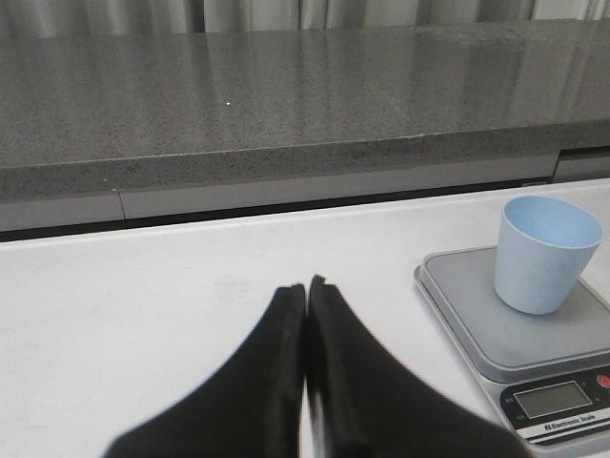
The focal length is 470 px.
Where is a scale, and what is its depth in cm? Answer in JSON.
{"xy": [540, 366], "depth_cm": 36.6}
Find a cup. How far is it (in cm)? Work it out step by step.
Location: (532, 274)
Opposite edges: (535, 313), (557, 200)
Apparent size = √((557 - 535)² + (313 - 200)²) = 115 px
Real size ≈ 9.8 cm
Distance = focal length × real size / apparent size = 470 × 9.8 / 115 = 40.1 cm
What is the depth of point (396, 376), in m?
0.076
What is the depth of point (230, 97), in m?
0.693
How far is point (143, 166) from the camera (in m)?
0.536
